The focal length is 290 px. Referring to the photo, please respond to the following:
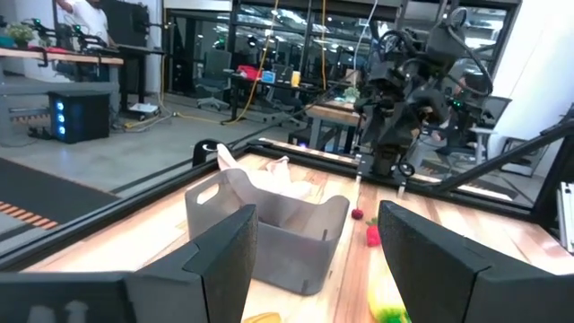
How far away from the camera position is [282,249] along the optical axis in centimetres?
32.2

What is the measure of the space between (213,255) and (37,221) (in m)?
2.207

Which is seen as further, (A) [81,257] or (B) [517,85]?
(B) [517,85]

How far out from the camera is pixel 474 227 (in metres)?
0.592

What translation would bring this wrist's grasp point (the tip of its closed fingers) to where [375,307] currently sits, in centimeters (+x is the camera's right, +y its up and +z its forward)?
(8.2, -13.5, 20.3)

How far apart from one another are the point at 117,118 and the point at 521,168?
534.1 centimetres

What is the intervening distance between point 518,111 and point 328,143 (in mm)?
2731

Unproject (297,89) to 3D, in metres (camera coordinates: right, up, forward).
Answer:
(0.101, 1.026, 3.961)

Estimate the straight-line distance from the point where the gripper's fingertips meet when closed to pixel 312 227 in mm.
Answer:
355

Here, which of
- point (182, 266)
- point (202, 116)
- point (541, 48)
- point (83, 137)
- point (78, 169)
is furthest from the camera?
point (202, 116)

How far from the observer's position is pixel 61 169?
2339mm

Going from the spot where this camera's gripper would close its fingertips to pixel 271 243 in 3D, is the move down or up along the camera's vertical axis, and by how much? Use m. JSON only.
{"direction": "down", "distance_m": 0.069}

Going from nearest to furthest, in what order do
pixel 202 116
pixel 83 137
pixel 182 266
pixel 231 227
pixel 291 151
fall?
1. pixel 182 266
2. pixel 231 227
3. pixel 291 151
4. pixel 83 137
5. pixel 202 116

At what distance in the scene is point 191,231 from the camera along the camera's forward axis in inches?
14.02

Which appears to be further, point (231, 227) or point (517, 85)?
point (517, 85)

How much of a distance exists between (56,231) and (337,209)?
365mm

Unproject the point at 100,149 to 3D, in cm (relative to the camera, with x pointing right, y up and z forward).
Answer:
(-187.6, 15.1, 285.9)

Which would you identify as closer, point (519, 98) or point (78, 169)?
point (78, 169)

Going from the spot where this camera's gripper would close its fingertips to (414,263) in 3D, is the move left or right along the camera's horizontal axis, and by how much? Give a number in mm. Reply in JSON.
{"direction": "right", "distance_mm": 25}

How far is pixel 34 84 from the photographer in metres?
2.738

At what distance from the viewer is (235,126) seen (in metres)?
4.598

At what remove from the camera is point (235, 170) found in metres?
0.462

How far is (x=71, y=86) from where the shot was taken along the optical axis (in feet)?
9.515

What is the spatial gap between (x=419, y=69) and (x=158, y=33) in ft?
14.998

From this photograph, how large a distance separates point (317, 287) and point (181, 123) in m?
4.320

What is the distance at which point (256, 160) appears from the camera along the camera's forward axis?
30.29 inches

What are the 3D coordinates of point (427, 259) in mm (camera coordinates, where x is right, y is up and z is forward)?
(35, -24, 74)
